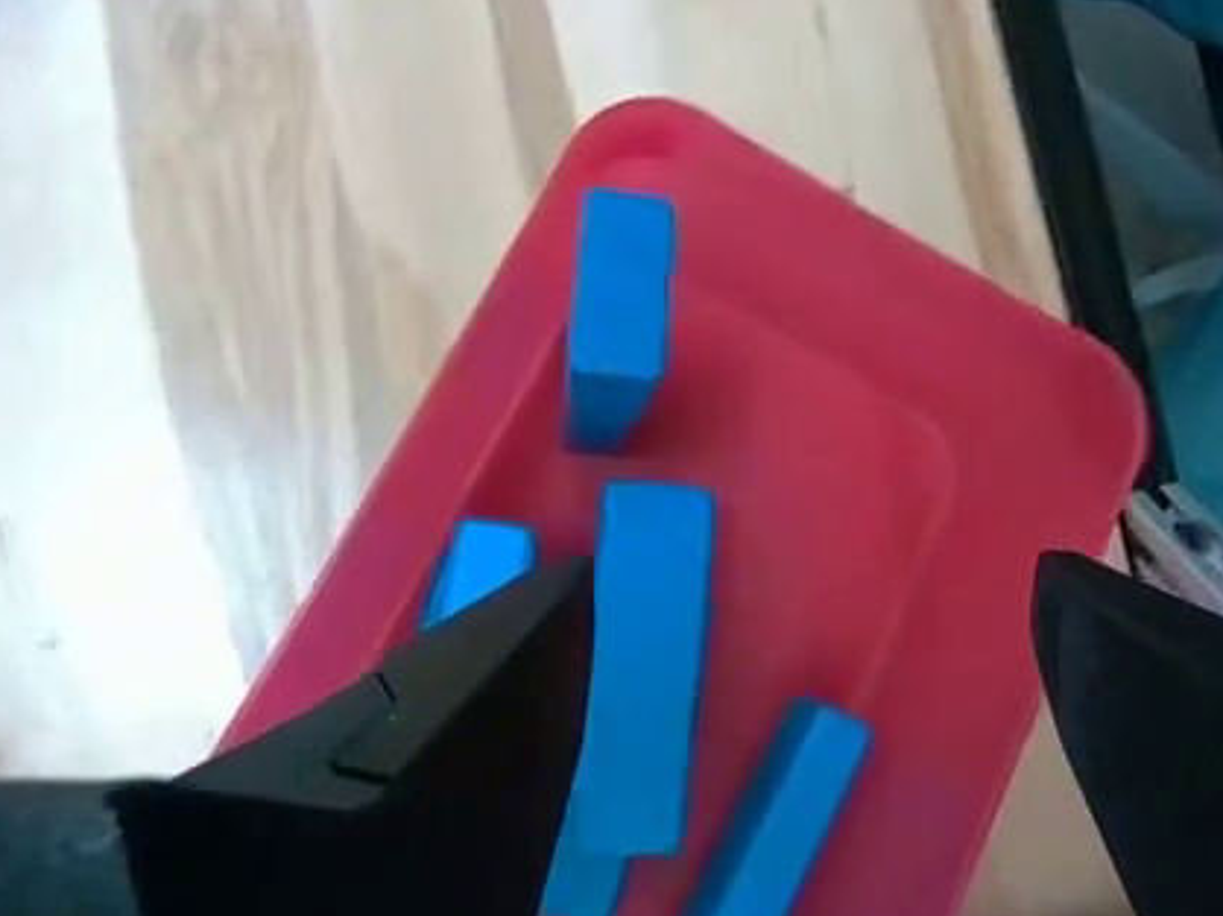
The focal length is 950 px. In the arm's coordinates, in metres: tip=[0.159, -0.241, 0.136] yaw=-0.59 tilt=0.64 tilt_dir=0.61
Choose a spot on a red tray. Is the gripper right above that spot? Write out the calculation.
Red tray: at (975, 458)
Spot straight below the gripper: (658, 633)
Error right in the picture ~ 0.083 m
Error up in the picture ~ 0.045 m
Picture right, in the arm's axes = (cos(yaw), sin(yaw)) = (cos(-0.59), sin(-0.59)) = (0.831, -0.556)
Picture up, in the arm's axes = (-sin(yaw), cos(yaw)) = (0.556, 0.831)
Move = error right * picture right + error up * picture up = 0.083 * (0.831, -0.556) + 0.045 * (0.556, 0.831) = (0.094, -0.009) m
Target = tip + move = (0.159, -0.241) + (0.094, -0.009) = (0.253, -0.250) m
Distance to move = sqrt(0.094**2 + (-0.009)**2) = 0.094 m
Lined up (within 0.02 m)? 0.094 >= 0.02, so no
